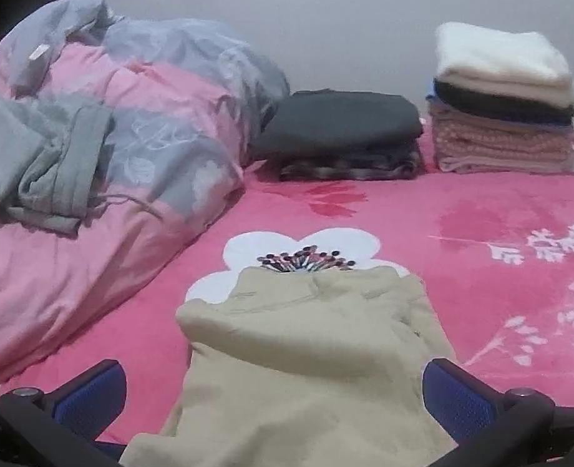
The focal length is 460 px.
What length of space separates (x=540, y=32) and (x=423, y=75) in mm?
486

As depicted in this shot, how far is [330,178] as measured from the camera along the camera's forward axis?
77.5 centimetres

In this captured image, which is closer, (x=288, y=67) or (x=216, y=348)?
(x=216, y=348)

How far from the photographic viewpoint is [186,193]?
2.047 ft

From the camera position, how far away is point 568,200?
0.58 m

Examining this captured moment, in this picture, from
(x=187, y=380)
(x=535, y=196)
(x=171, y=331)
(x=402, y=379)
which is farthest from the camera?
(x=535, y=196)

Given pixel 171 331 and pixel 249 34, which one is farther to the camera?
pixel 249 34

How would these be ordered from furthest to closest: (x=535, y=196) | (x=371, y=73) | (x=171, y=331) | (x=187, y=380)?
(x=371, y=73), (x=535, y=196), (x=171, y=331), (x=187, y=380)

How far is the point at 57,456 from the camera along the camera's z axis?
0.210ft

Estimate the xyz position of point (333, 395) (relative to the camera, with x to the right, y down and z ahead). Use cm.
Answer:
(3.6, 12.4, 33.9)

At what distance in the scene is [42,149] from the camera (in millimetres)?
517

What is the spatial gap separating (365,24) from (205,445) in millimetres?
1588

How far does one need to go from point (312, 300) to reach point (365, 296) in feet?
0.17

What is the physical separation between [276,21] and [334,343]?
1.56m

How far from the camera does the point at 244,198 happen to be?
0.74 meters

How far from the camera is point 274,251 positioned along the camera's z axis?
1.940 feet

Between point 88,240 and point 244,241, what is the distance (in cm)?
20.8

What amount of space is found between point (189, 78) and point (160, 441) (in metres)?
0.64

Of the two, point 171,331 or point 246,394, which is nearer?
point 246,394

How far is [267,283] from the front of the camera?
0.48m

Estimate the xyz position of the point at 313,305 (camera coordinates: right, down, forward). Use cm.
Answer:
(2.4, 6.5, 41.7)

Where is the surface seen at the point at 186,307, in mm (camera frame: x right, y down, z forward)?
(-93, 68, 418)

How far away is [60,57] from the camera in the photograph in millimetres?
717
